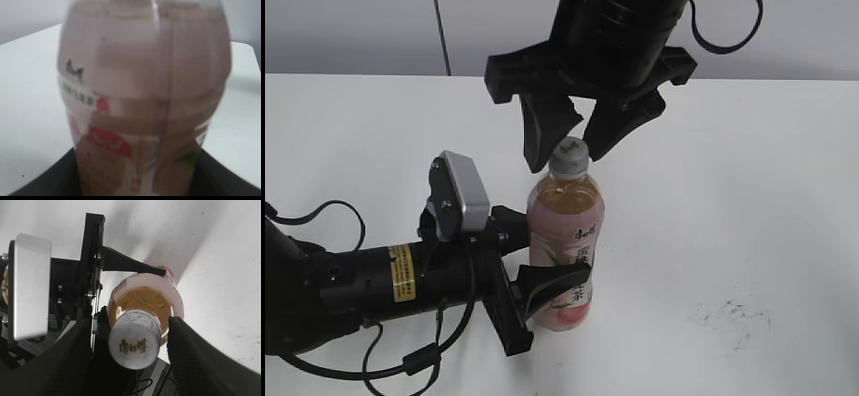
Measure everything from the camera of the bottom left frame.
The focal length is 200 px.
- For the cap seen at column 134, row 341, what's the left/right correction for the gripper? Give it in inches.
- Probably 0.1 inches right.
